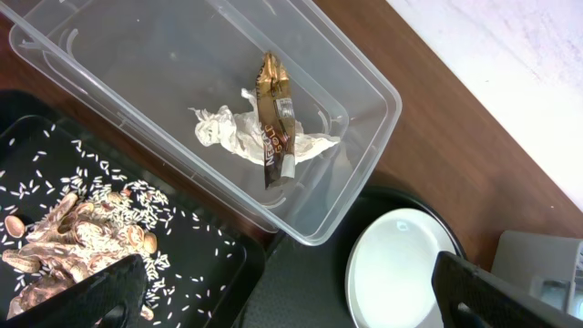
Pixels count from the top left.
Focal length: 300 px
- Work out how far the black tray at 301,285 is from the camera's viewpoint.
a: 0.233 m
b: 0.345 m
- b
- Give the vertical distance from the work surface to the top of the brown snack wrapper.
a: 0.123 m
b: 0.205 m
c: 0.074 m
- c
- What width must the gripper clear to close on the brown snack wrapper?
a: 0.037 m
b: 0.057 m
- a
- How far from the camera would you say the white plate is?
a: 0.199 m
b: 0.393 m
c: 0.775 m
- b
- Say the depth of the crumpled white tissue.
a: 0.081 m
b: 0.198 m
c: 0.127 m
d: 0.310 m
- d
